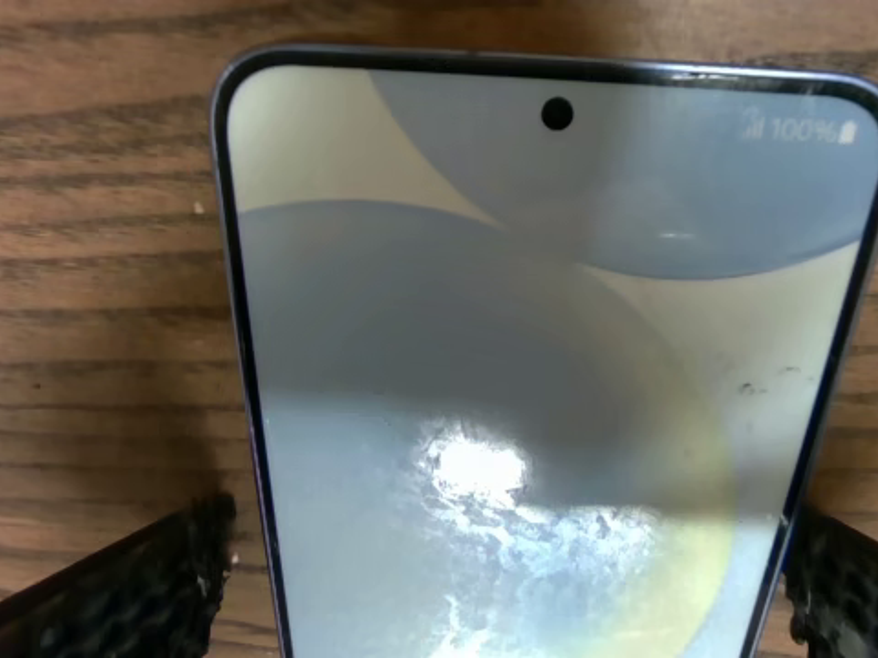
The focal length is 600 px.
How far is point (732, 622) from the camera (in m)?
0.10
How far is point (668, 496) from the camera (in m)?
0.09
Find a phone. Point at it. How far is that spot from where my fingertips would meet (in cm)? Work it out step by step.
Where the fingertips would meet: at (504, 541), depth ≈ 9.5 cm
Phone: at (551, 244), depth ≈ 7.2 cm
Forward = object depth − fingertip depth = 7.2 − 9.5 = -2.3 cm
Right of the fingertips ≈ 0.6 cm
Down from the fingertips ≈ -4.4 cm
Total distance = √(forward² + right² + down²) = √((-2.3)² + 0.6² + (-4.4)²) = 5.0 cm
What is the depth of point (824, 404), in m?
0.08
